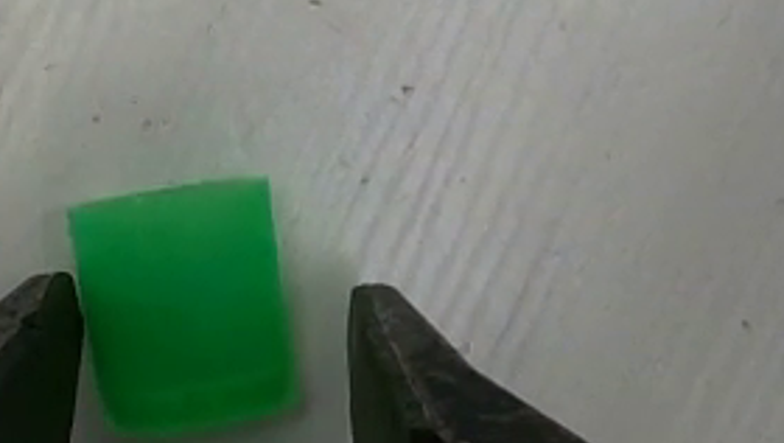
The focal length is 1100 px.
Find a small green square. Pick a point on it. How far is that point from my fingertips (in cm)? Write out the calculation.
Where the fingertips would meet: pixel (211, 308), depth ≈ 14.9 cm
Small green square: pixel (180, 287), depth ≈ 14.1 cm
Forward = object depth − fingertip depth = 14.1 − 14.9 = -0.8 cm
Right of the fingertips ≈ -0.4 cm
Down from the fingertips ≈ -0.4 cm
Distance = √(forward² + right² + down²) = √((-0.8)² + (-0.4)² + (-0.4)²) = 1.0 cm
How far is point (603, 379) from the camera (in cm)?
16.0
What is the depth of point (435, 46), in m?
0.155
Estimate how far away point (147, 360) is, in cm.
14.2
